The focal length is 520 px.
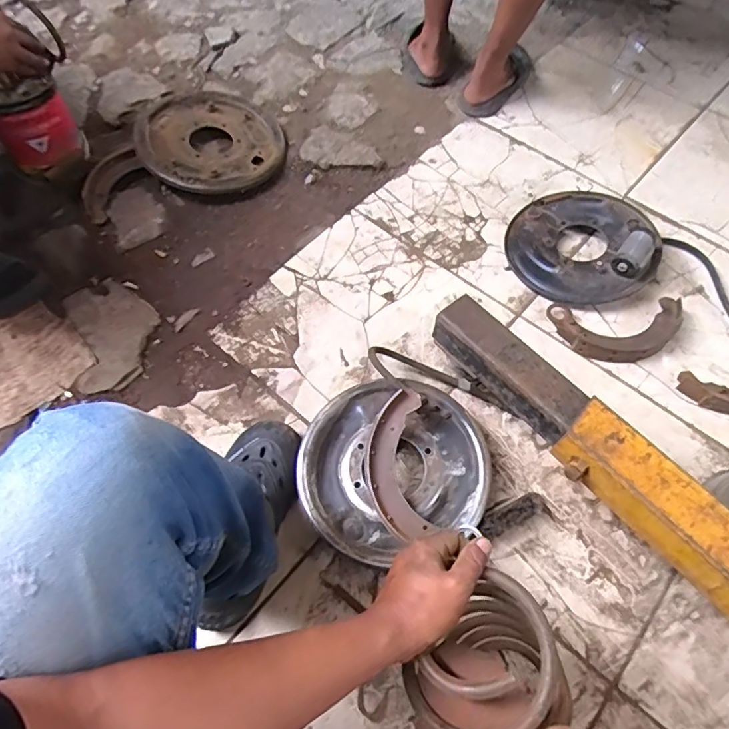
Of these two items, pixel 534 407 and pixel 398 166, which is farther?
pixel 398 166

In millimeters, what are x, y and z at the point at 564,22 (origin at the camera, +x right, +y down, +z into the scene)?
(527, -900, 1367)

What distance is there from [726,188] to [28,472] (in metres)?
1.30

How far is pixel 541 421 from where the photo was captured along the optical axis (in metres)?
0.69

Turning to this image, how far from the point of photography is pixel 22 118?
881 millimetres

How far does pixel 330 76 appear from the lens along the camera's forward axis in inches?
49.24

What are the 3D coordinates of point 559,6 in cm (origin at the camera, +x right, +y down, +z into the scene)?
(52.2, -95.7, 139.1)

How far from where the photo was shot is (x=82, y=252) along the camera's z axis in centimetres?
95.2

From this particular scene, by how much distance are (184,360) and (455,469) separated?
48.5cm

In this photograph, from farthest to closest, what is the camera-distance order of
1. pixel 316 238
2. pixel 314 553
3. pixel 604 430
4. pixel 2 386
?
pixel 316 238 → pixel 2 386 → pixel 314 553 → pixel 604 430

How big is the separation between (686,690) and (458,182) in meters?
0.94

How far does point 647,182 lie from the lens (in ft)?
3.59

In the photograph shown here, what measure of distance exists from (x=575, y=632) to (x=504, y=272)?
607mm

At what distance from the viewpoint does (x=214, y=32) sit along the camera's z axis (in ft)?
4.24

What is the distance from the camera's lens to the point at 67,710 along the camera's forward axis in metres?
0.27

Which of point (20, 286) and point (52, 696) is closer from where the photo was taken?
point (52, 696)

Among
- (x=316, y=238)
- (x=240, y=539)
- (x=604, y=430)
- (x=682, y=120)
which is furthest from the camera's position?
(x=682, y=120)

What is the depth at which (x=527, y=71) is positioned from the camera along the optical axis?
1243 mm

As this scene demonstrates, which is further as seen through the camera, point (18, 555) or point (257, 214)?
point (257, 214)

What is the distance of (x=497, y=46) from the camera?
106.6cm

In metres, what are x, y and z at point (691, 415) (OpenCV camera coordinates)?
(0.530, 0.083, 0.843)

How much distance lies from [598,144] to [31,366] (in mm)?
1205

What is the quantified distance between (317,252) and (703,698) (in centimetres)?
88.9
